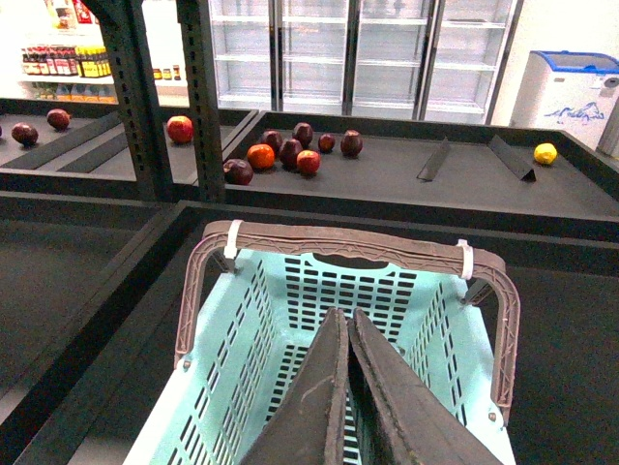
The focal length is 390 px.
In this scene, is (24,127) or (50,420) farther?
(24,127)

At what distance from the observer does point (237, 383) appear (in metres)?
0.46

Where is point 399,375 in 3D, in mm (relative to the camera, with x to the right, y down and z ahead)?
(17, 26, 73)

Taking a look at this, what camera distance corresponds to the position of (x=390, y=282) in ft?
1.82

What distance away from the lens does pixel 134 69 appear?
0.77 m

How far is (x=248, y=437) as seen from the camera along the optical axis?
47.7cm

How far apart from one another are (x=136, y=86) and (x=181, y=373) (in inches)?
25.90

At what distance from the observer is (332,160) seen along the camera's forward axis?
133.8cm

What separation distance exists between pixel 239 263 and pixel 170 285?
303 mm

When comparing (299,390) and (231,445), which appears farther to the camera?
(231,445)

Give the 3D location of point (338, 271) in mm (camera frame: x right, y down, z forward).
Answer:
(43, 51, 561)

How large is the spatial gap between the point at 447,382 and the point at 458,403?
0.150 feet

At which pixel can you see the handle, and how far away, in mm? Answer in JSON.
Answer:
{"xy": [347, 239], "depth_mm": 329}

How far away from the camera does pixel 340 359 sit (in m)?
0.08

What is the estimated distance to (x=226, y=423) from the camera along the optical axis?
42.3 cm

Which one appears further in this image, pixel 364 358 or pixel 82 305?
pixel 82 305

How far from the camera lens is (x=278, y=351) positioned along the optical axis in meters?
0.60

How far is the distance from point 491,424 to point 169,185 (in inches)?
33.27
